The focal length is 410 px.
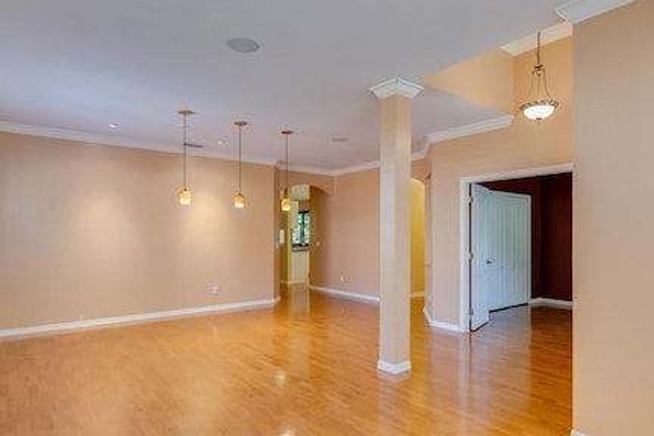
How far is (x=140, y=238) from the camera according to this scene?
6.80m

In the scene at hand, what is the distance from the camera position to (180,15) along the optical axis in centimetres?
295

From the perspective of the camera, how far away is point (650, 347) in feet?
7.91

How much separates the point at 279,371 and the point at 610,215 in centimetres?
334

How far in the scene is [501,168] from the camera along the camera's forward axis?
17.8 feet

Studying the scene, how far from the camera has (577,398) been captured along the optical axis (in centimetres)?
275

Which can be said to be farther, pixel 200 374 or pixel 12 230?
pixel 12 230

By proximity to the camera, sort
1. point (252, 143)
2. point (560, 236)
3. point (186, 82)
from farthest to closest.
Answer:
point (560, 236)
point (252, 143)
point (186, 82)

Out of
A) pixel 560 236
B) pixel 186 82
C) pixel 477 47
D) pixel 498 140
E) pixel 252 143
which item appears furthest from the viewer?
pixel 560 236

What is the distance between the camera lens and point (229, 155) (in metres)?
7.69

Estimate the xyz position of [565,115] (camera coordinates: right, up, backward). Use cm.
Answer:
(286, 122, -480)

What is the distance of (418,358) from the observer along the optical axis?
472cm

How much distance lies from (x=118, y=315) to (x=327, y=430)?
4879 millimetres

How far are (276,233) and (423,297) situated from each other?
3.61m

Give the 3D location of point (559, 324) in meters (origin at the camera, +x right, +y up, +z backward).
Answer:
(3.81, -1.75, -6.48)

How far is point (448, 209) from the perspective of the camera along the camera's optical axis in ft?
20.1

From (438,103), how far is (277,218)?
462 cm

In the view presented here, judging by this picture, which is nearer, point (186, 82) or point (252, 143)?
point (186, 82)

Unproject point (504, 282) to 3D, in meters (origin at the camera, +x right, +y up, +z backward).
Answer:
(3.41, -1.24, -7.62)

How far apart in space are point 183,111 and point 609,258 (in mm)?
4701

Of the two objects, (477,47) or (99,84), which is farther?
(99,84)

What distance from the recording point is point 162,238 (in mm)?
7030

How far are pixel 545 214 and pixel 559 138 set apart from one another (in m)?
4.31
